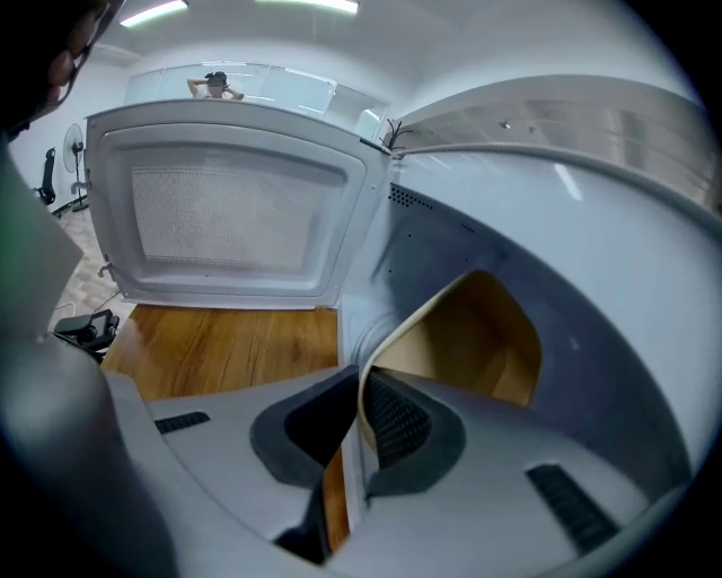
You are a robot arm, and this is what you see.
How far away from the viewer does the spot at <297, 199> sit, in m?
0.172
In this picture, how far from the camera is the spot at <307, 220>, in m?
0.193
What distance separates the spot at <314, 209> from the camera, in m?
0.187
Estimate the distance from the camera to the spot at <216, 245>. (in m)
0.168
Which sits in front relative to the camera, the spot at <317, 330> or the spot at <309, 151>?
spot at <309, 151>
